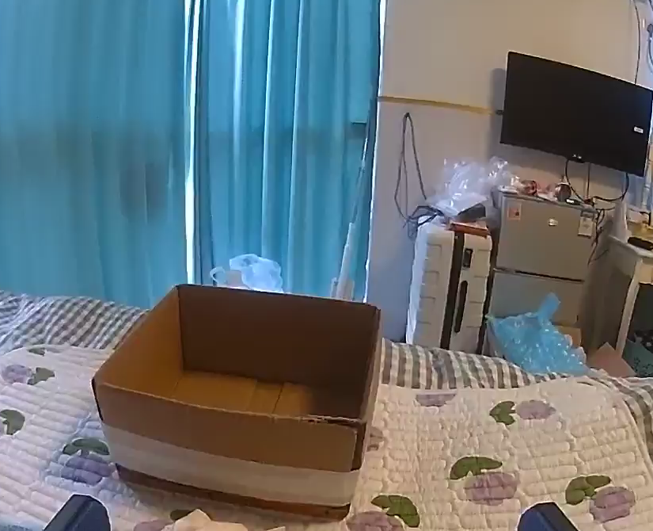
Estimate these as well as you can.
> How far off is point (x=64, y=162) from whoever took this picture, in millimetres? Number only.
1439
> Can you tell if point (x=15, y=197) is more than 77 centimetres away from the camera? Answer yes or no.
yes
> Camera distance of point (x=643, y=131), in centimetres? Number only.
185.7
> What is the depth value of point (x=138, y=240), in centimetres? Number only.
194.9
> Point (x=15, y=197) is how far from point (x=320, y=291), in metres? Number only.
1.529
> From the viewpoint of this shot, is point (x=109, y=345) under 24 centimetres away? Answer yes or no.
no
